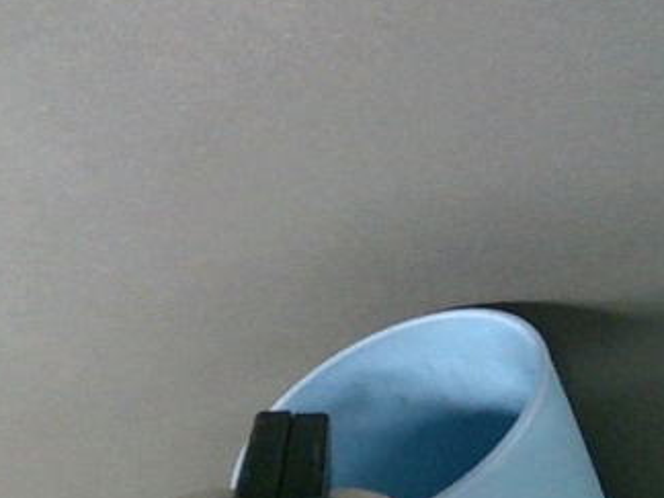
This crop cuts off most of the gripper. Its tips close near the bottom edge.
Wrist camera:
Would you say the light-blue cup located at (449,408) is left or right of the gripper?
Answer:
right
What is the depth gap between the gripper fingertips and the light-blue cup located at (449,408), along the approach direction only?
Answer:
about 46 millimeters
